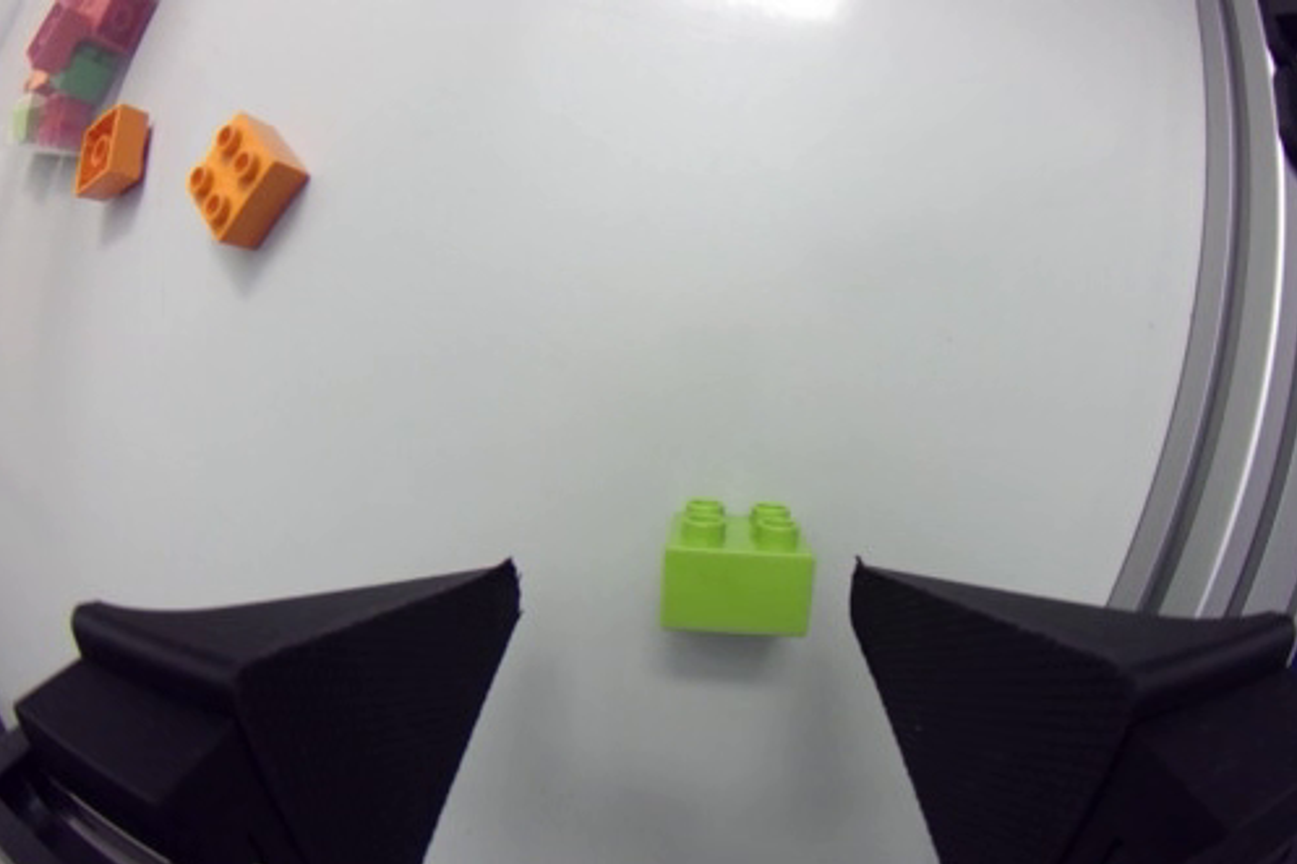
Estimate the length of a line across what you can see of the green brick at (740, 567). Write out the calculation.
Real span ~ 3.1 cm
Endpoints: (663, 562), (812, 572)
Span in pixels = sqrt((812 - 663)**2 + (572 - 562)**2) = 149 px
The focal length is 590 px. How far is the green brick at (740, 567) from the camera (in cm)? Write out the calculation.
Distance from the camera = focal length * real span / span in pixels = 590 * 3.1 / 149 = 12.3 cm
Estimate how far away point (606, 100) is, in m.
0.141
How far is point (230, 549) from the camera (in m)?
0.161
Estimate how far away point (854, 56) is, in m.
0.136
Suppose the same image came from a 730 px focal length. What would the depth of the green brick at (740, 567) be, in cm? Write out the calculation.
Distance from the camera = focal length * real span / span in pixels = 730 * 3.1 / 149 = 15.2 cm
